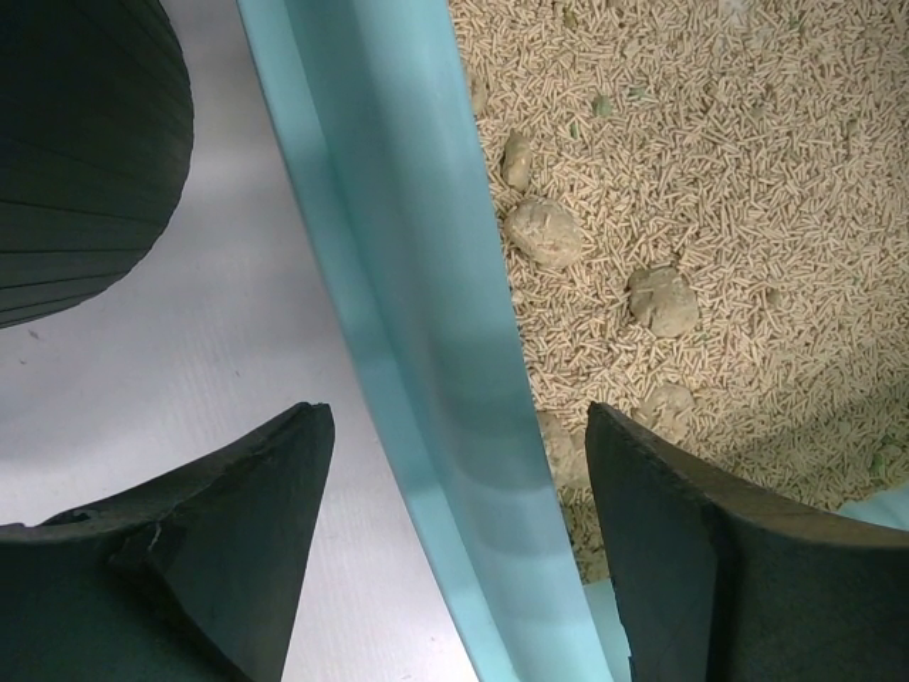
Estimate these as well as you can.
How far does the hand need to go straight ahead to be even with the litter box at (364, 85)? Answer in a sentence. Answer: The approach depth from the fingertips to the litter box at (364, 85) is about 3.4 centimeters.
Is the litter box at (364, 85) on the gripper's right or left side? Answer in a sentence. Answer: In the photo, the litter box at (364, 85) is found to the left of the gripper.
